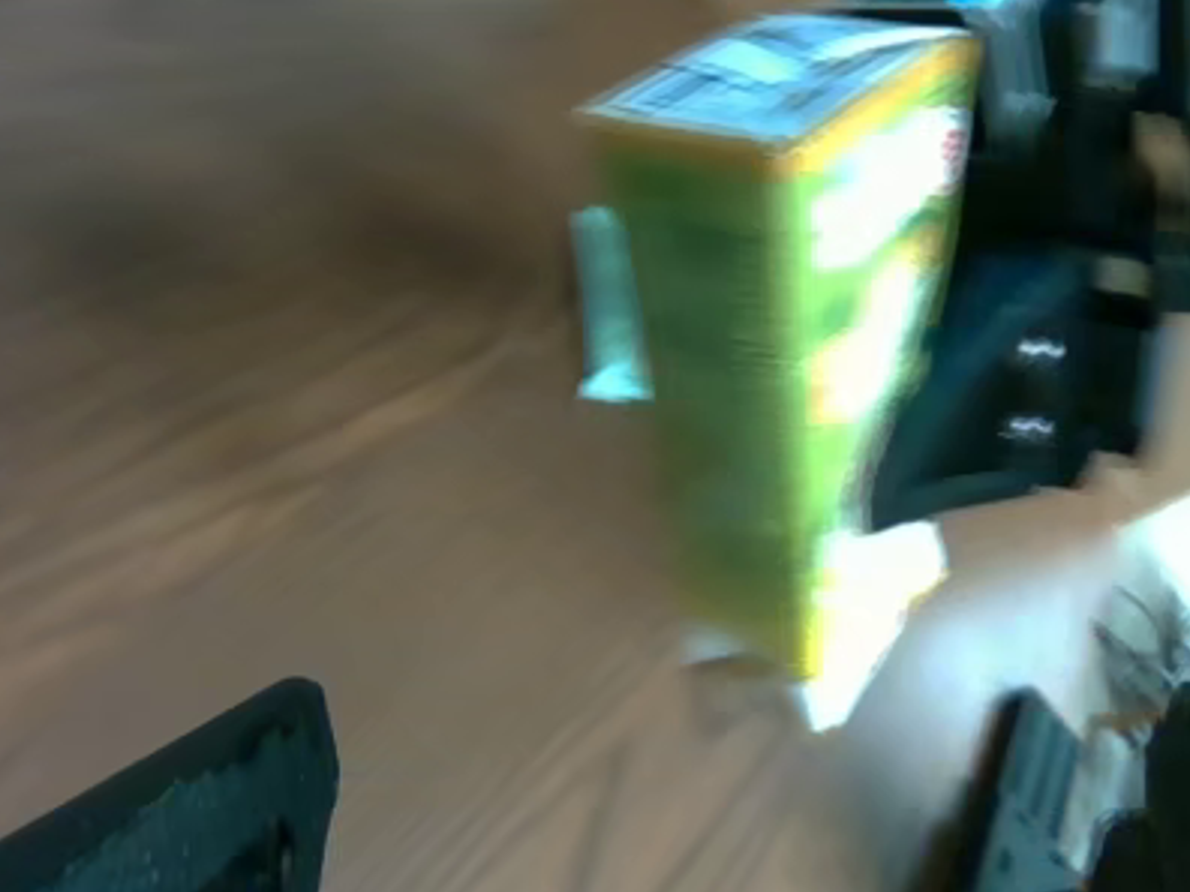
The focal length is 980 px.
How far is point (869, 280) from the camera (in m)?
0.161
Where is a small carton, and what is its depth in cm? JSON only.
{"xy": [782, 142], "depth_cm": 12.6}
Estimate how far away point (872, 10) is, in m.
0.217
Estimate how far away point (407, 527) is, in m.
0.457
